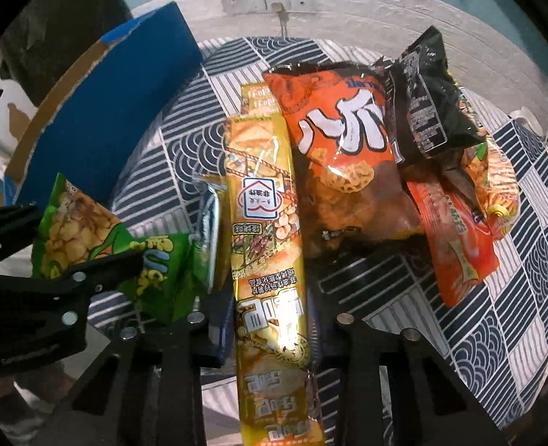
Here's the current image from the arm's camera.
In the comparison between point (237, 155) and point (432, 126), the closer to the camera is point (432, 126).
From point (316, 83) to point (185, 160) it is 5.5 inches.
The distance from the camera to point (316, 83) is 5.0 inches.
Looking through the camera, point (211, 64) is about 9.1 inches away.
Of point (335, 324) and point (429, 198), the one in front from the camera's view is point (335, 324).
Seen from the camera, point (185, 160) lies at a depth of 7.9 inches.
